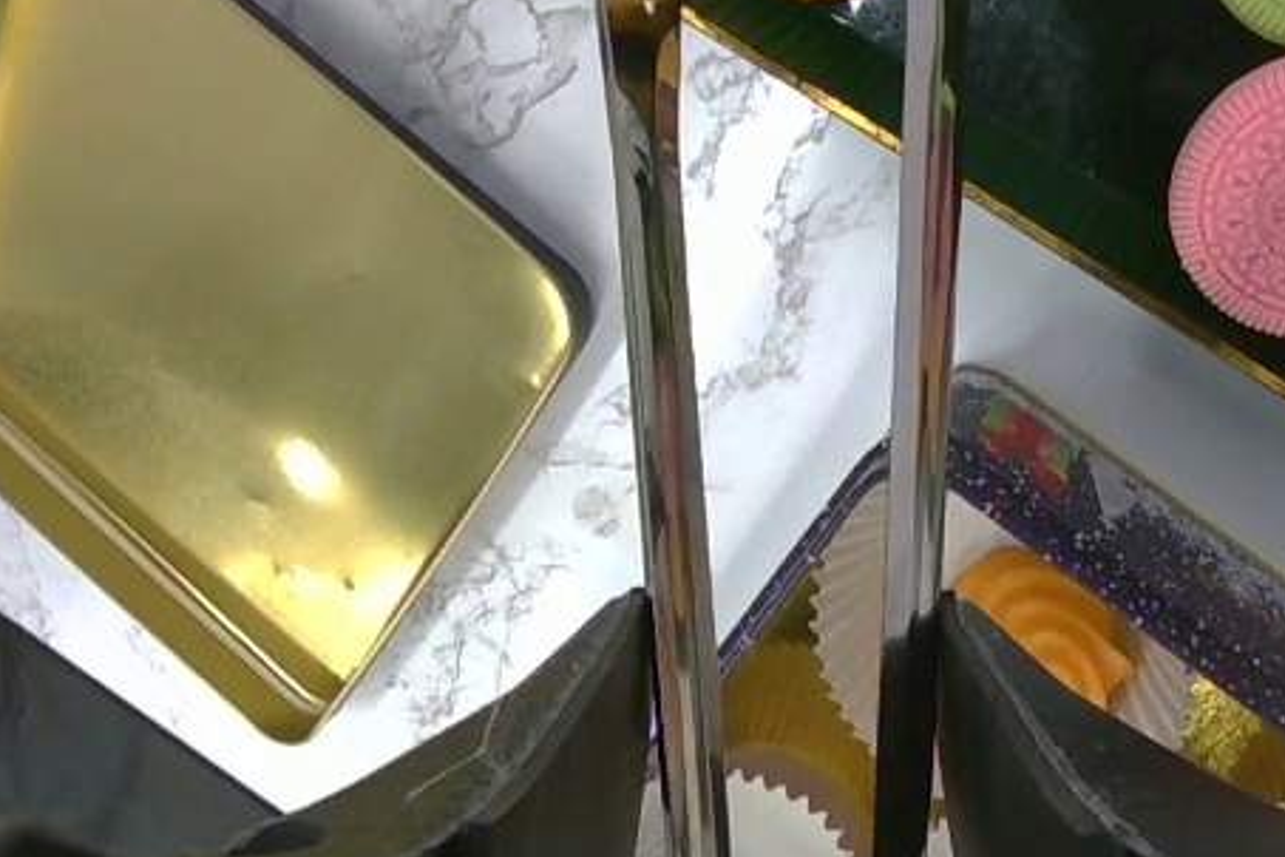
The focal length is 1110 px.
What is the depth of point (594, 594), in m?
0.280
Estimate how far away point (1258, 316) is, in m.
0.181
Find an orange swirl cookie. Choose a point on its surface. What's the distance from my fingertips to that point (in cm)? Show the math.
Where the fingertips would meet: at (788, 632), depth ≈ 14.9 cm
Orange swirl cookie: at (1065, 628), depth ≈ 21.7 cm
Ahead = object depth - fingertip depth = 21.7 - 14.9 = 6.8 cm
Right of the fingertips ≈ 5.3 cm
Down from the fingertips ≈ 0.9 cm
Straight-line distance = sqrt(ahead^2 + right^2 + down^2) = sqrt(6.8^2 + 5.3^2 + 0.9^2) = 8.7 cm
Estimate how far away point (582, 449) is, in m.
0.264
